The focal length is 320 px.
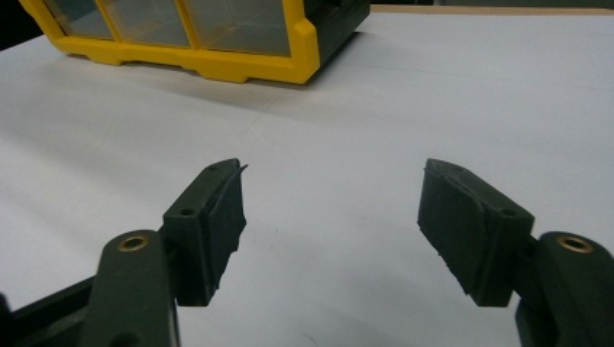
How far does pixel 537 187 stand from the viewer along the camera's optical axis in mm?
173

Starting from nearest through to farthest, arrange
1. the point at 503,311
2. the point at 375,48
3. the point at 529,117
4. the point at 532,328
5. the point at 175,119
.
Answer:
the point at 532,328 → the point at 503,311 → the point at 529,117 → the point at 175,119 → the point at 375,48

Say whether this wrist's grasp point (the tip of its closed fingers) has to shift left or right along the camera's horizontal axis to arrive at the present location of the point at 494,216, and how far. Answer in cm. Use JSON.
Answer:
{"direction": "right", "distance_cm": 3.4}

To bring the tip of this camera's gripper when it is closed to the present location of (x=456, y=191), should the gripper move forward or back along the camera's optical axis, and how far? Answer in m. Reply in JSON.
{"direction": "back", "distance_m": 0.028}

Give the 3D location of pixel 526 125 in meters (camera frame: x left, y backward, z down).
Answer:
(-0.148, -0.210, -0.032)

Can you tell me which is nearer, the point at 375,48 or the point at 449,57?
the point at 449,57

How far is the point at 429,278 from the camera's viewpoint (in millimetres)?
145

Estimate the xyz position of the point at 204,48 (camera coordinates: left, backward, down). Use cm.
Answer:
(10.1, -31.2, -12.4)

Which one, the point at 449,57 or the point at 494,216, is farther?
the point at 449,57

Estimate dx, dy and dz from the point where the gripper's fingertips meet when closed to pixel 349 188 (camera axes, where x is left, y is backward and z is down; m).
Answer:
(-0.017, -0.077, 0.003)

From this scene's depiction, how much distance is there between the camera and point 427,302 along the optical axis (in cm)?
13.7

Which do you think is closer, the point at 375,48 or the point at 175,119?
the point at 175,119

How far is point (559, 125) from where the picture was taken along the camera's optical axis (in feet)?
0.68

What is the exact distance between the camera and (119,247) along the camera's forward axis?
6.6cm

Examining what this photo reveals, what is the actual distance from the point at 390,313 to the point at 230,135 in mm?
171

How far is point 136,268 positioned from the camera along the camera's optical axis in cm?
6.0

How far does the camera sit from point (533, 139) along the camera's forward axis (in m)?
0.20

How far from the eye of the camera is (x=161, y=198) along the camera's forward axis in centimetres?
20.4

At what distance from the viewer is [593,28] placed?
11.74 inches

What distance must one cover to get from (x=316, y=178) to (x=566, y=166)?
14.5 centimetres

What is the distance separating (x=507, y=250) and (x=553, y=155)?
157mm

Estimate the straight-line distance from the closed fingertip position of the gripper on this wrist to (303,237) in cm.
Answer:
6.4

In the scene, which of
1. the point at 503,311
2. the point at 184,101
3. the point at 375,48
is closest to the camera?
the point at 503,311

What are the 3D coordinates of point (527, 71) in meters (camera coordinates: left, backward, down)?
(-0.183, -0.257, -0.084)

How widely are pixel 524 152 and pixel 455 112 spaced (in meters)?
0.06

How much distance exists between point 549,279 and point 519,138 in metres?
0.17

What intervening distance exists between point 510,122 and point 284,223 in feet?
0.55
